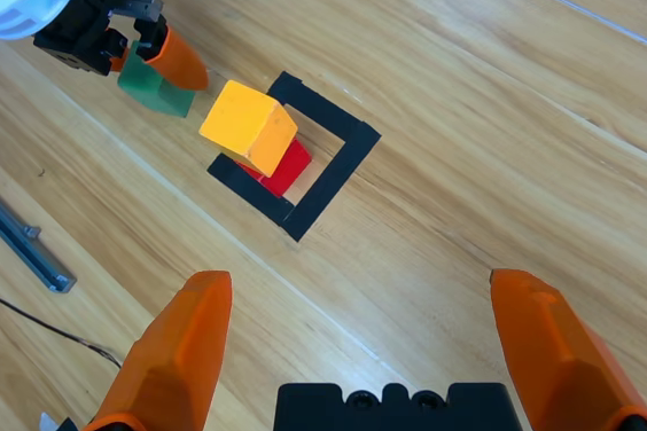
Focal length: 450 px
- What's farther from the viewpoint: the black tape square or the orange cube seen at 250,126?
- the black tape square
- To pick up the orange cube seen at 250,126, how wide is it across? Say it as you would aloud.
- five centimetres
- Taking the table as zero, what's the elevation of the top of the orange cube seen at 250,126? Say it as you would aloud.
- eight centimetres
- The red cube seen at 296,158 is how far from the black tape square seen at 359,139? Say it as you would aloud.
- five centimetres
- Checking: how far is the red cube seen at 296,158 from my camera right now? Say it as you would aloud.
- thirty-three centimetres
